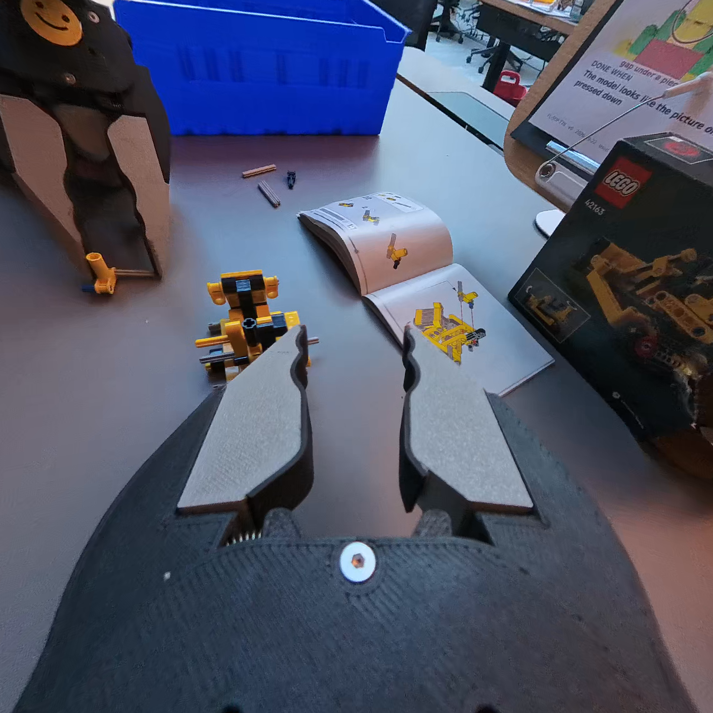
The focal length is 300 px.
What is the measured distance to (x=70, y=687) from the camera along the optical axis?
40 millimetres

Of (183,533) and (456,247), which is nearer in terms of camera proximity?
(183,533)

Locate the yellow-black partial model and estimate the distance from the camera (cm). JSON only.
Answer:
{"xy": [247, 324], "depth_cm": 15.6}

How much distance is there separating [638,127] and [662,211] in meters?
0.121

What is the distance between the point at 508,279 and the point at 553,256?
63 mm

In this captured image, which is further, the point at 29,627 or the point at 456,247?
the point at 456,247

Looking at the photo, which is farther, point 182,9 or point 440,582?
point 182,9

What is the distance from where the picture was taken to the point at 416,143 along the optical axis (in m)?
0.414

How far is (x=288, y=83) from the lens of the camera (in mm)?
329

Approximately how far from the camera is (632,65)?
218 millimetres

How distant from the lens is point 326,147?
0.375 metres

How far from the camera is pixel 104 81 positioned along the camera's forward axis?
186 millimetres

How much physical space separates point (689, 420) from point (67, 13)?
1.401ft

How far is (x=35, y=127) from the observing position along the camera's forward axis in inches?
6.85

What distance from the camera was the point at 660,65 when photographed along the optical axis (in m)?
0.209

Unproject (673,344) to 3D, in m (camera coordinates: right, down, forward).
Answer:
(0.178, -0.007, 0.169)

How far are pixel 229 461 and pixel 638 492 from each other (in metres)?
0.235

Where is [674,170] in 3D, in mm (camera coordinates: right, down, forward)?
(155, -91, 146)
